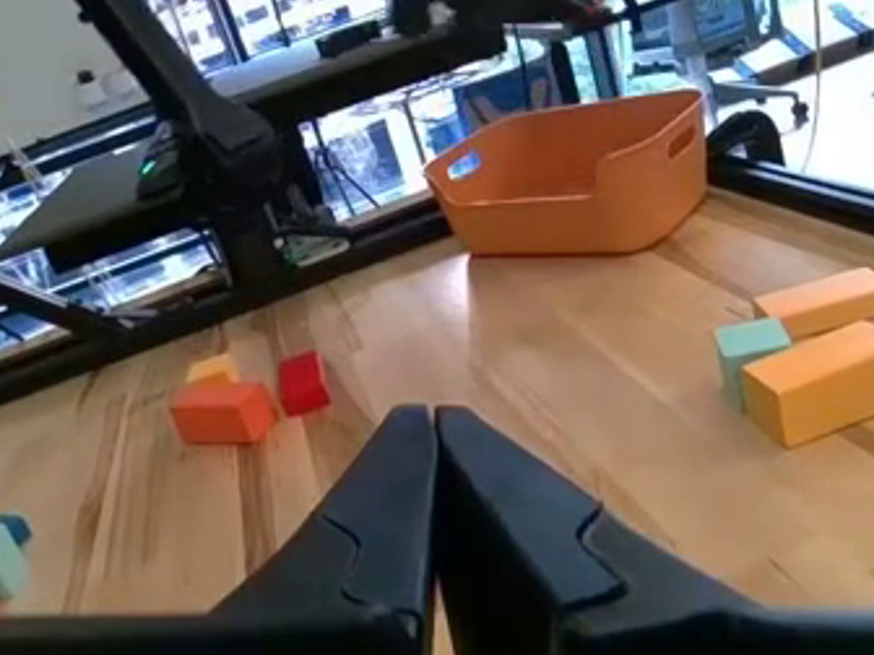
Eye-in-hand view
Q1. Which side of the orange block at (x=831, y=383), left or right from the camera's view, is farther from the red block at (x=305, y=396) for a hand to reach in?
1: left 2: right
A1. 2

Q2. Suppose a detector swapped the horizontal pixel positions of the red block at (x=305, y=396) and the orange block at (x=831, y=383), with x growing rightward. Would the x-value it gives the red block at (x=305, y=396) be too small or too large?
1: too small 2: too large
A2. 2

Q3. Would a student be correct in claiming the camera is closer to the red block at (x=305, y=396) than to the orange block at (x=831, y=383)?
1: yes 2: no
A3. 2

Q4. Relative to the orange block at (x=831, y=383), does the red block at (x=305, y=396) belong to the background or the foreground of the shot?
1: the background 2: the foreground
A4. 1

